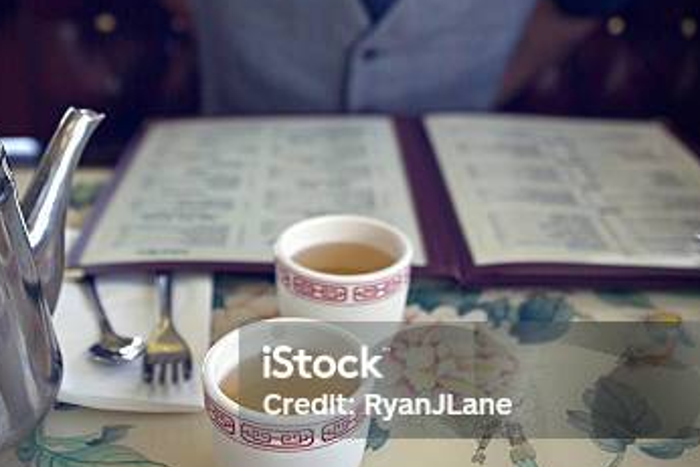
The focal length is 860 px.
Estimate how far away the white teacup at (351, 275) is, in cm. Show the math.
Endpoints: (273, 265), (412, 265)
Actual size ≈ 8.5 cm
Apparent size = 412 − 273 = 139 px
Depth = focal length × actual size / apparent size = 860 × 8.5 / 139 = 52.6 cm
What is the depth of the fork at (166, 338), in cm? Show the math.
Endpoints: (167, 273), (166, 386)
Actual size ≈ 7.0 cm
Apparent size = √((167 − 166)² + (386 − 273)²) = 113 px
Depth = focal length × actual size / apparent size = 860 × 7.0 / 113 = 53.3 cm
